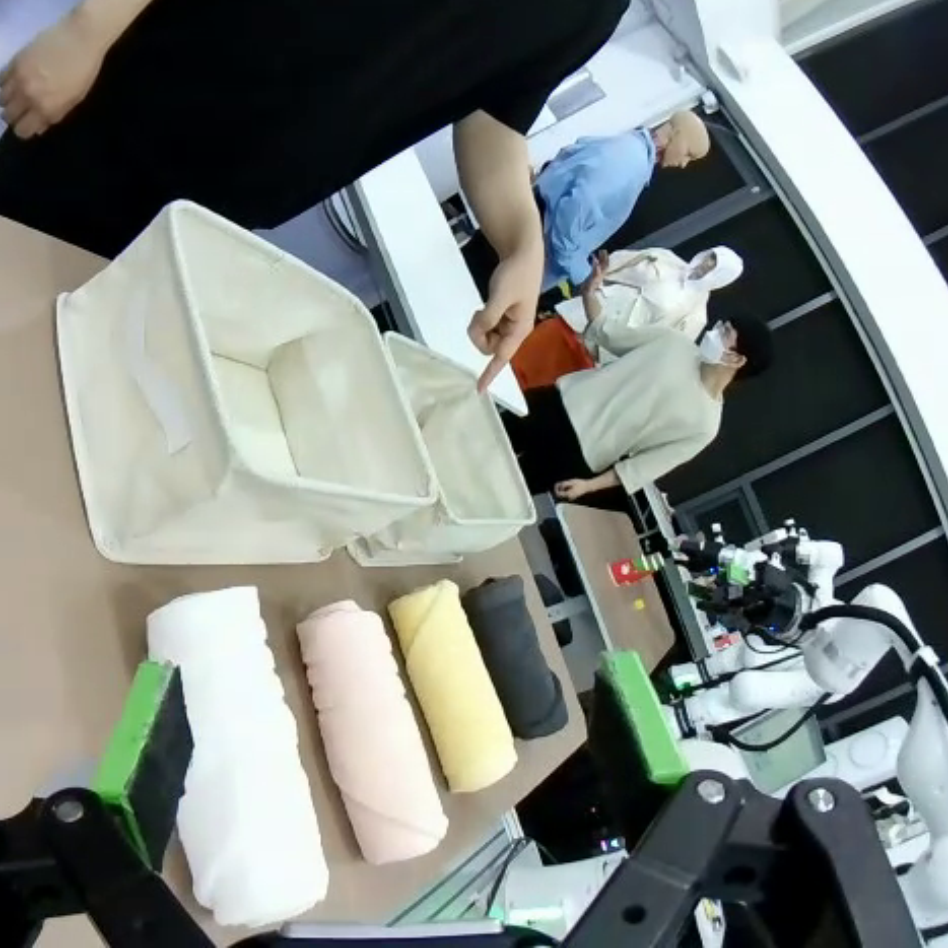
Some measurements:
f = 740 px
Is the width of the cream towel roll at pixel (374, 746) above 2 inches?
yes
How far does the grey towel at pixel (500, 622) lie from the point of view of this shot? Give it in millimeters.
873 millimeters
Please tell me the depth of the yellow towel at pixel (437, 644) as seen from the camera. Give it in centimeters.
71.1 centimeters
